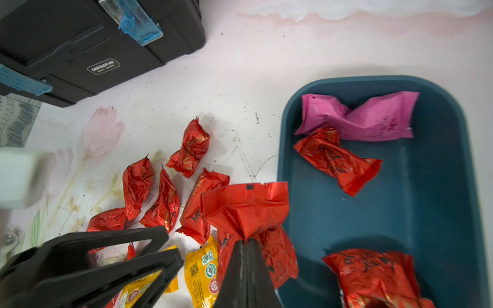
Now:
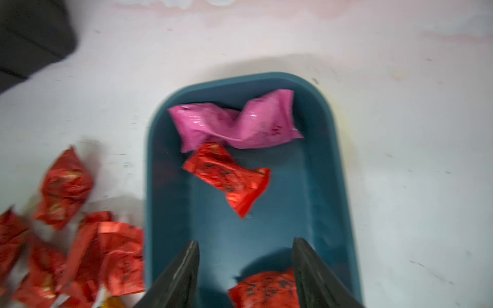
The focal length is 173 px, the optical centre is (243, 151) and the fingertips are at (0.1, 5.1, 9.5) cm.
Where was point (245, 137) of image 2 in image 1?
[369, 126]
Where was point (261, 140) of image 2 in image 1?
[377, 132]
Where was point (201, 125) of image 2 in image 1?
[328, 111]
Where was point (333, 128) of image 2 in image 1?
[465, 129]
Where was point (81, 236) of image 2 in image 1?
[201, 186]
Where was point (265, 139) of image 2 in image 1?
[381, 132]
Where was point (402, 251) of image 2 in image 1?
out of view
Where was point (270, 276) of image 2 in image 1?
[369, 252]
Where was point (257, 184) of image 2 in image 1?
[364, 171]
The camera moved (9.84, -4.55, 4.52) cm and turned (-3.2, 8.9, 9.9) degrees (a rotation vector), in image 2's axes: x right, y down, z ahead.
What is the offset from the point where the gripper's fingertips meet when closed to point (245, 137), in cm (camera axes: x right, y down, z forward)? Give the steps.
Match in image 1: (369, 126)
Lens distortion: small
Without the rotation = (369, 126) rotated by (3.2, -8.9, -9.9) degrees = (327, 101)
Parallax in x = 327 - 245 = 82 px
Pixels from centre = 327 - 243 = 84 px
Depth = (focal length * move right - pixels from centre * move ahead) / parallax = (173 * 9.84 - 84 * 4.52) / 82 = (1702.32 - 379.68) / 82 = 1322.64 / 82 = 16.1 cm
Right of the camera = (x - centre x) * depth / focal length = (245 - 243) * 16.1 / 173 = 0.2 cm
Down from the camera = (y - centre y) * depth / focal length = (137 - 151) * 16.1 / 173 = -1.3 cm
Offset = (right, down, depth) - fingertips = (0.2, -1.3, 16.1) - (0.1, 5.1, 9.5) = (0.1, -6.4, 6.6) cm
Between the fingers? no
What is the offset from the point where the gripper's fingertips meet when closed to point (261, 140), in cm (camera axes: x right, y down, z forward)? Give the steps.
Match in image 1: (377, 132)
Lens distortion: small
Without the rotation = (377, 132) rotated by (3.2, -8.9, -9.9) degrees = (334, 106)
Parallax in x = 334 - 261 = 73 px
Pixels from centre = 334 - 243 = 91 px
Depth = (focal length * move right - pixels from centre * move ahead) / parallax = (173 * 9.84 - 91 * 4.52) / 73 = (1702.32 - 411.32) / 73 = 1291 / 73 = 17.7 cm
Right of the camera = (x - centre x) * depth / focal length = (261 - 243) * 17.7 / 173 = 1.8 cm
Down from the camera = (y - centre y) * depth / focal length = (140 - 151) * 17.7 / 173 = -1.1 cm
Offset = (right, down, depth) - fingertips = (1.8, -1.1, 17.7) - (0.1, 5.1, 9.5) = (1.7, -6.2, 8.2) cm
Between the fingers? no
